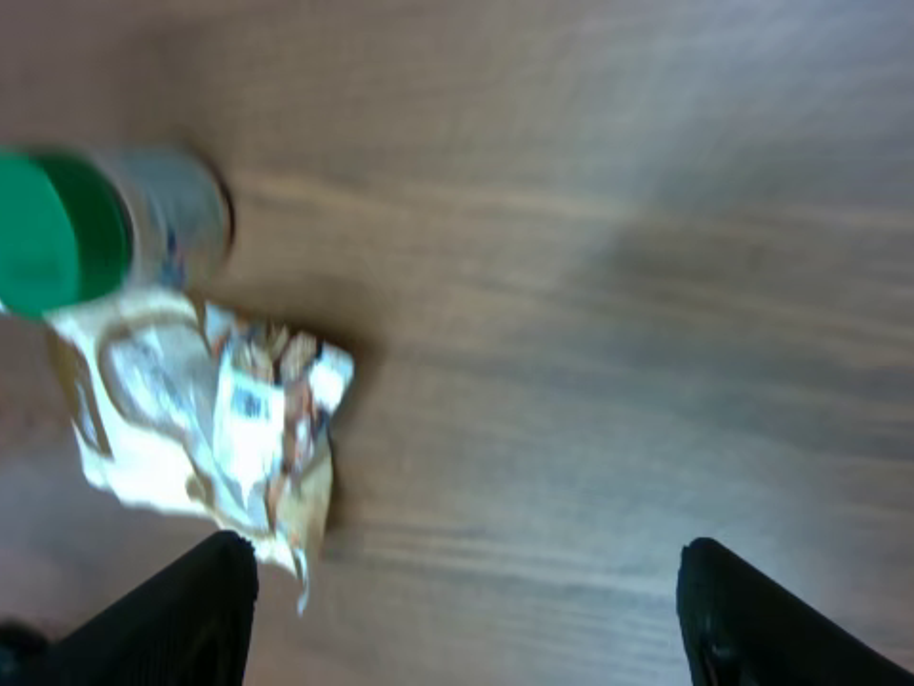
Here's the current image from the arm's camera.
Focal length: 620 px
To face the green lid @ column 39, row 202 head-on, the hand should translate seventeen centimetres left and two centimetres up.
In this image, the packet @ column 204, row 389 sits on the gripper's left.
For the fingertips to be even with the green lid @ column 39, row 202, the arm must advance sixteen centimetres.
